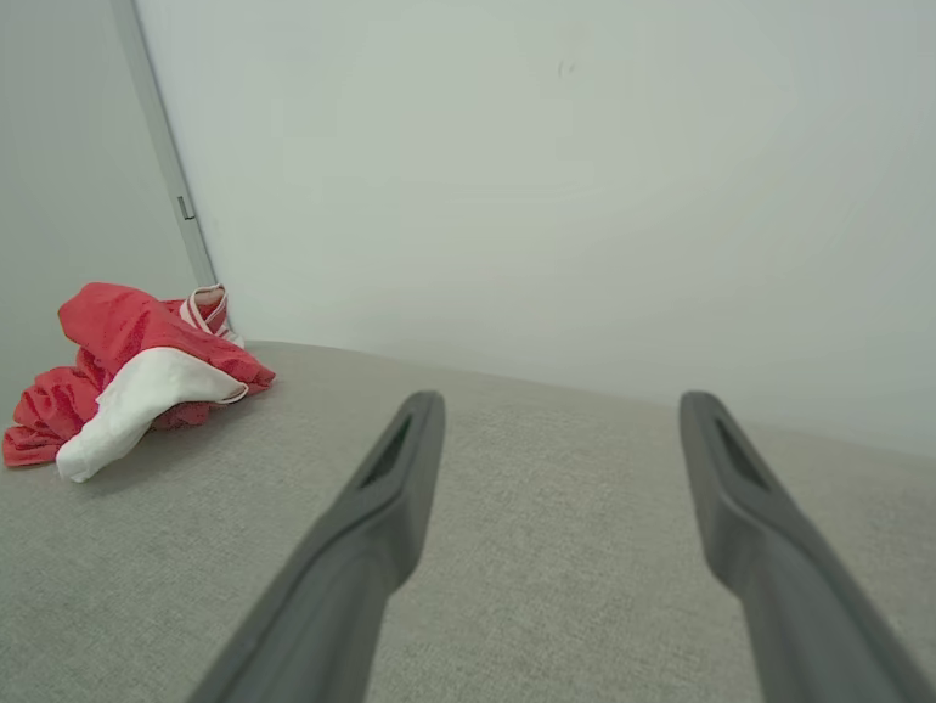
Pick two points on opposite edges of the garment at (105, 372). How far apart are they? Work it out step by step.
Actual size ≈ 19.4 cm
Edges: (13, 416), (225, 315)
Size in pixels = √((225 - 13)² + (416 - 315)²) = 235 px
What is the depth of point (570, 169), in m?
0.614
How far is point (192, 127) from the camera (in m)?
0.852
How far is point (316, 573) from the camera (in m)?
0.073
